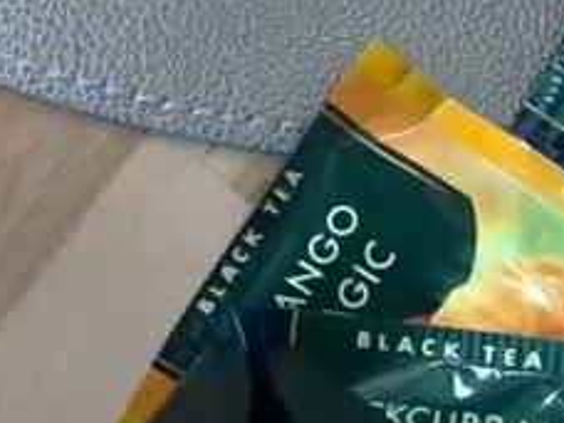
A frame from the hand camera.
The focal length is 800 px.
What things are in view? Tea sachets, a grey stitched leather-like item, a wooden surface and a dark blurry shape at the bottom edge.
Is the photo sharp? No, it is somewhat soft, and the dark shape at the bottom is very blurred.
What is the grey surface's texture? Pebbled, leather-like grain
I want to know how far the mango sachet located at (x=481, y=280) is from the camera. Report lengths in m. 0.109 metres
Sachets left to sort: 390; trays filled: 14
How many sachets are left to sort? 390 sachets
